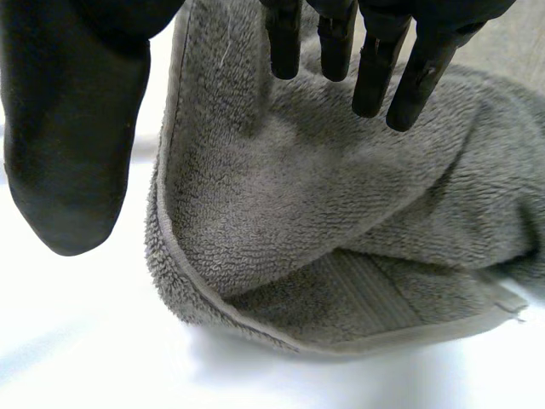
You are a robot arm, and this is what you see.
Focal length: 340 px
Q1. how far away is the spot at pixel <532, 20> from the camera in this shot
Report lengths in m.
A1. 0.579 m

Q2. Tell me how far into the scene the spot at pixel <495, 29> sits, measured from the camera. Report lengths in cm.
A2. 61.9 cm

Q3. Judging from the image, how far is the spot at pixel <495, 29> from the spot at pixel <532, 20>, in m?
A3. 0.055 m

